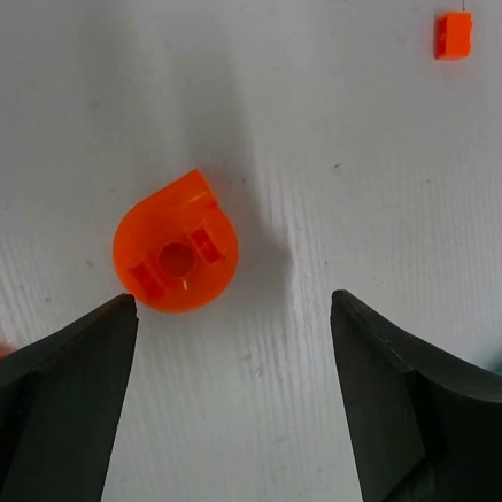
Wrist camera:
Q1. Which of the two, the orange round lego @ (174, 253) or the tiny orange plastic brick @ (452, 24), is physically smaller?
A1. The tiny orange plastic brick.

Q2. Left or right: which way does the tiny orange plastic brick @ (452, 24) travel to reach the orange round lego @ (174, 253) in this shot?
A2. Left.

Q3. To be placed on the orange round lego @ (174, 253), does the tiny orange plastic brick @ (452, 24) have to go down or up in the frame?
A3. Down.

